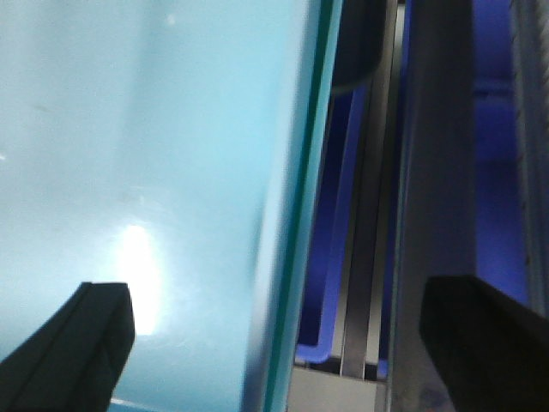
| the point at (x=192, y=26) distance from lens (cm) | 22 |
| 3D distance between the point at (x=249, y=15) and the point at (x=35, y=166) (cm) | 13 |
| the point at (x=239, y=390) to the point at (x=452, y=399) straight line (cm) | 10 |
